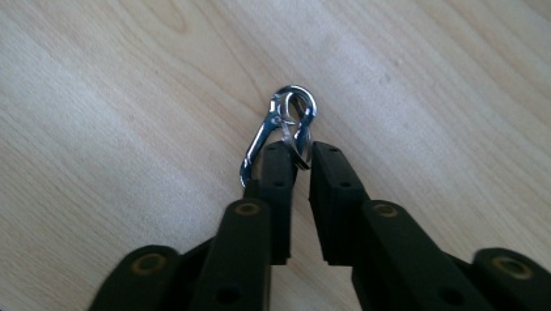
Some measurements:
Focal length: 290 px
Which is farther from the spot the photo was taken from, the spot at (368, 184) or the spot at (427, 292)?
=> The spot at (368, 184).
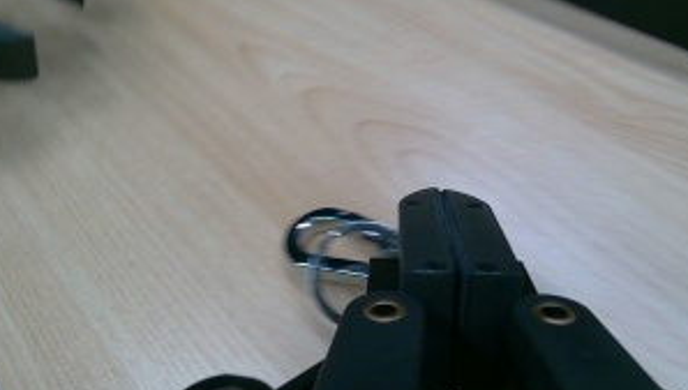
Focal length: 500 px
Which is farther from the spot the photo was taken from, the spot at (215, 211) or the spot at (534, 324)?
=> The spot at (215, 211).
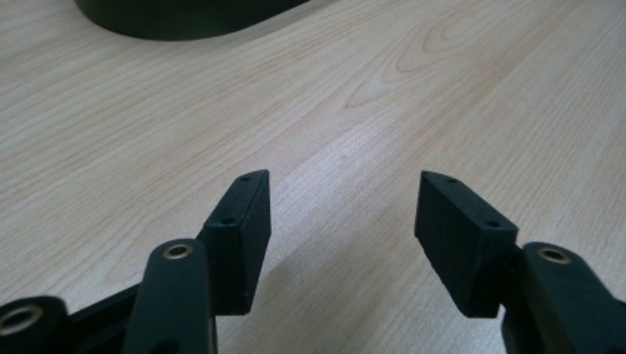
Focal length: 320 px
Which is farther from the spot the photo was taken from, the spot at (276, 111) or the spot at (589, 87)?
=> The spot at (589, 87).
